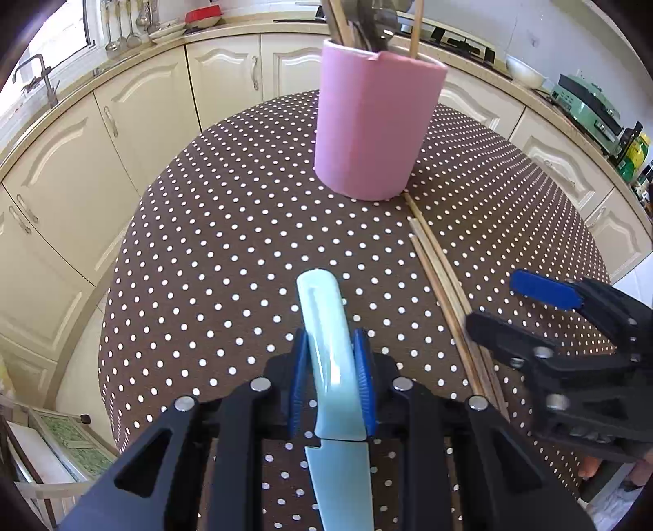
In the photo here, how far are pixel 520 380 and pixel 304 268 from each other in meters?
0.165

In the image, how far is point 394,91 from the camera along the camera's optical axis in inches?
4.19

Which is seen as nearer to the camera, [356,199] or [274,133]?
[356,199]

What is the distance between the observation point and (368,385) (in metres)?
0.080

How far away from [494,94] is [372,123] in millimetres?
620

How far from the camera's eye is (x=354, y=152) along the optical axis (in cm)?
15.0

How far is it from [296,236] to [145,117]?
102.6 cm

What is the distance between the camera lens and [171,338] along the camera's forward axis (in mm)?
119

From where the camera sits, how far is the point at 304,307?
0.129 metres

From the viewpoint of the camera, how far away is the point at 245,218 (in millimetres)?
164

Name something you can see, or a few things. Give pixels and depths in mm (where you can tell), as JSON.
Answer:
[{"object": "sink tap", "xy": [49, 91]}, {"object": "pale green knife", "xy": [326, 339], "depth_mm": 115}, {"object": "pink utensil holder", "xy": [369, 122], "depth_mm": 127}]

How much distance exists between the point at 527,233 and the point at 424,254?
0.464 feet

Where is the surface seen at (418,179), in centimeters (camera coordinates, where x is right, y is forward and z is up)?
(8.1, 20.4, 8.4)

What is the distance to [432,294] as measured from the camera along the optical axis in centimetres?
14.8

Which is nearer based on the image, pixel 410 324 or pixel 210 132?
pixel 410 324

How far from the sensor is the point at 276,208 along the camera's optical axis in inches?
6.73

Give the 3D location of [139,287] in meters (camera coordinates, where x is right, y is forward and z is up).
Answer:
(-0.124, 0.131, -0.010)

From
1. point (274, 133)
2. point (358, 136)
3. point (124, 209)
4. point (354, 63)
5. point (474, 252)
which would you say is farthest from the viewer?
point (124, 209)
